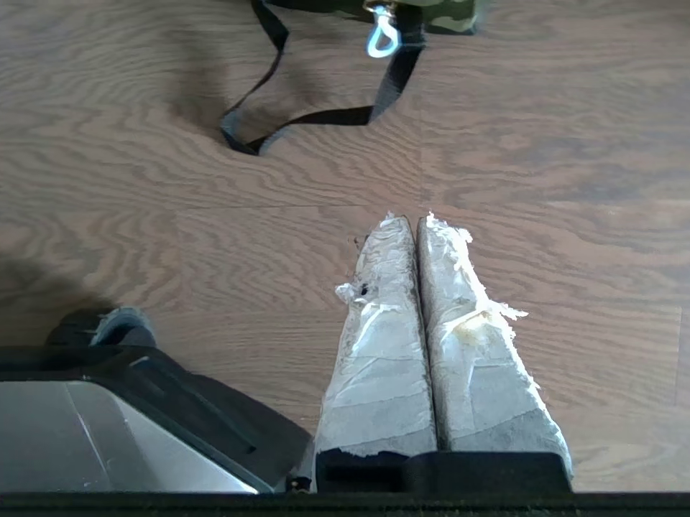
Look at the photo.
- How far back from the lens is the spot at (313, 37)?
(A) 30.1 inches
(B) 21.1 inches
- (B)
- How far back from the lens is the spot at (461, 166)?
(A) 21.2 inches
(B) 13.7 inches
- (A)
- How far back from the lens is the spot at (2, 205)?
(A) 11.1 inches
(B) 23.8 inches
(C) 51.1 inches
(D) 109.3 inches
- (B)
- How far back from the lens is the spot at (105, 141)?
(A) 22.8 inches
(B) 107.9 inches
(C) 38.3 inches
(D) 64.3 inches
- (A)
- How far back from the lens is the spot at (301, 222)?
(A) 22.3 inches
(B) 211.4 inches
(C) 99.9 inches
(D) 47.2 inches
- (A)
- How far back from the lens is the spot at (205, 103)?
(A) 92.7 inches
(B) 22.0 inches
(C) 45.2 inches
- (B)
